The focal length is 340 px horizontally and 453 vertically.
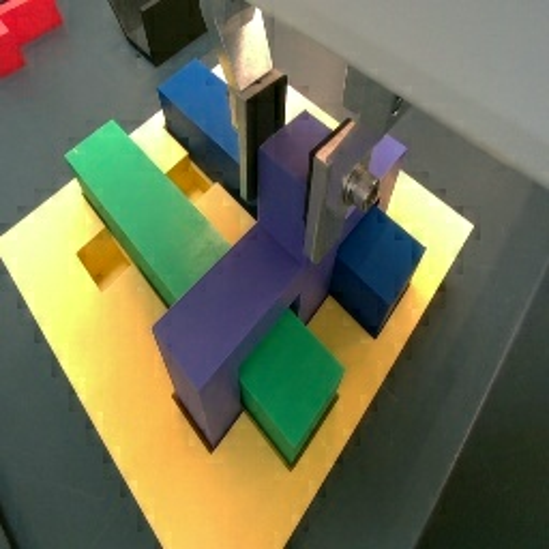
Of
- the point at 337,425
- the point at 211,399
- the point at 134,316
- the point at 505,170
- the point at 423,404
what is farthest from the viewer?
the point at 505,170

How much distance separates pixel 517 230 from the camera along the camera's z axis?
0.287 m

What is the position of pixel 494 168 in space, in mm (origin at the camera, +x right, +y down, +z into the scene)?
(215, -78, 316)

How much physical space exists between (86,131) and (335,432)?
1.093 feet

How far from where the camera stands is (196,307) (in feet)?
0.484

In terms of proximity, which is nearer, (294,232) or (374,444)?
(294,232)

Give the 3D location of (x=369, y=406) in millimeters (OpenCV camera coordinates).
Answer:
(70, 67, 230)

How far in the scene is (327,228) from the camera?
130 millimetres

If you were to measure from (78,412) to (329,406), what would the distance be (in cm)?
17.4

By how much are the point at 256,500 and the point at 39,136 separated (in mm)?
354

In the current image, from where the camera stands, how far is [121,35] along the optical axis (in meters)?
0.419

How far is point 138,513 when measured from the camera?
0.678ft

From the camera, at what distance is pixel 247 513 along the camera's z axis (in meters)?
0.157

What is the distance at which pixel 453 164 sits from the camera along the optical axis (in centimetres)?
31.9

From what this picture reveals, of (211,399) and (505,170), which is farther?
(505,170)

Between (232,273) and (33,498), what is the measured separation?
17.9cm

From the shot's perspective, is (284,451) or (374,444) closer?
(284,451)

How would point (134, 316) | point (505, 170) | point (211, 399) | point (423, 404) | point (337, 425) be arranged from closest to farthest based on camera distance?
point (211, 399) → point (337, 425) → point (134, 316) → point (423, 404) → point (505, 170)

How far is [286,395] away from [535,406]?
152 millimetres

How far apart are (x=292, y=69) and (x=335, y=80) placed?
0.050 m

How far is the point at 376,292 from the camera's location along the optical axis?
0.174 metres

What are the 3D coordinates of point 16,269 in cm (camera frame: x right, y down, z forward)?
(-16.3, -0.4, 21.4)

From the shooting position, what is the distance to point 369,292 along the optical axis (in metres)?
0.178
